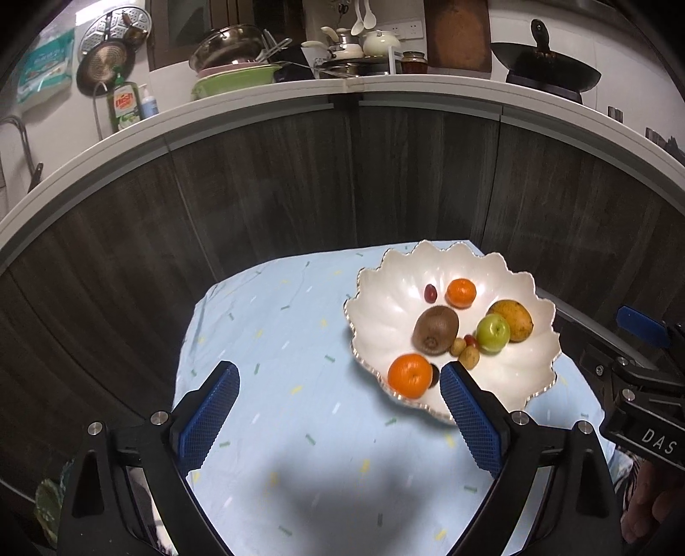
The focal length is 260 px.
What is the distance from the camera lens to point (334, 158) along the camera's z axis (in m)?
0.620

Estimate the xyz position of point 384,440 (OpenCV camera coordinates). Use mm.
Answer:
(48, 164, 251)

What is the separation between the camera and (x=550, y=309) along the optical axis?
0.892 ft

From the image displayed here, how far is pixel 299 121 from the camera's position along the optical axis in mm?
497

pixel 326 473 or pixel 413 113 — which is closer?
pixel 326 473

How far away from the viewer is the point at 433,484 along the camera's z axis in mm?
204

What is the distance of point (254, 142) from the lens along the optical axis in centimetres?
45.5

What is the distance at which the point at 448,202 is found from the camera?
526 millimetres

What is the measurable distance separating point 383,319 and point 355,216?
49.5 centimetres

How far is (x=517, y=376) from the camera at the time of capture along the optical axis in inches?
10.33

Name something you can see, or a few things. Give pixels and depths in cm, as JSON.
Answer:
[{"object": "green apple", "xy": [493, 332], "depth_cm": 28.4}, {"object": "blue cloth", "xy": [300, 342], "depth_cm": 36.1}, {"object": "white scalloped plate", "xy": [394, 281], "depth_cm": 38.5}, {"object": "kiwi", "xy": [435, 328], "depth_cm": 29.4}, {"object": "yellow mango", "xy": [513, 320], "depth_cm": 29.5}]

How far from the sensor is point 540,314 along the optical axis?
0.936ft

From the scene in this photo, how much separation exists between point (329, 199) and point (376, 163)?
0.157 meters

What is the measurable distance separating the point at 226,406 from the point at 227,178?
48.6 cm

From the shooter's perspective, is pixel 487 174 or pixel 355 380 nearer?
pixel 355 380

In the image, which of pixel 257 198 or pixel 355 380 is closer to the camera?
pixel 355 380

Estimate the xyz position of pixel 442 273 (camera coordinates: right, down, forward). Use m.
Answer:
(0.163, -0.027, 0.397)

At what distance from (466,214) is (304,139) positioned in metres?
0.403
